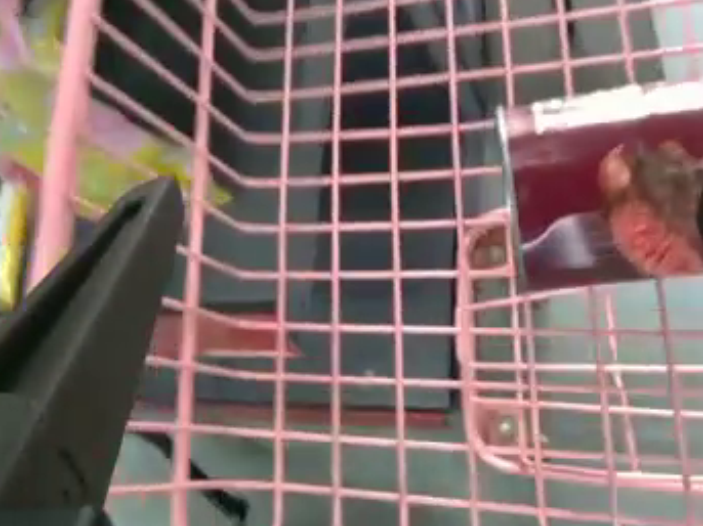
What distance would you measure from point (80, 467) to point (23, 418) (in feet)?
0.04

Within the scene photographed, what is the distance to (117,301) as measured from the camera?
96mm

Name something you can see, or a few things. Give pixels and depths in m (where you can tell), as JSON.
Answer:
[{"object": "pink cart", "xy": [83, 78]}, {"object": "maroon can", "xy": [613, 183], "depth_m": 0.201}]

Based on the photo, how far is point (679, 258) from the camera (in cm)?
20.4

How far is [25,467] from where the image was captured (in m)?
0.07

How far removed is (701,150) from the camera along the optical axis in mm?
196

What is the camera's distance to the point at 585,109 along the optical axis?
8.14 inches

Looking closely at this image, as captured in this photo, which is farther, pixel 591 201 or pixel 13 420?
pixel 591 201

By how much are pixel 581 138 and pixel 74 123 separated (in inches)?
6.01

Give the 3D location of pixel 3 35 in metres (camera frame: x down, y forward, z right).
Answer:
(-0.092, 0.272, -0.140)

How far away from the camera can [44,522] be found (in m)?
0.07

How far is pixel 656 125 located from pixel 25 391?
186mm

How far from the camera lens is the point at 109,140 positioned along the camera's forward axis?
34.0 centimetres

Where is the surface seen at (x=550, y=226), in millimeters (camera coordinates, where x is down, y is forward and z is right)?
(-11, 208, 62)

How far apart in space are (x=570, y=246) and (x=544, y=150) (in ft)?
0.10

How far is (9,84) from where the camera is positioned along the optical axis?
0.30 meters

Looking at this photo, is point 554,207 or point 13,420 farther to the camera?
point 554,207
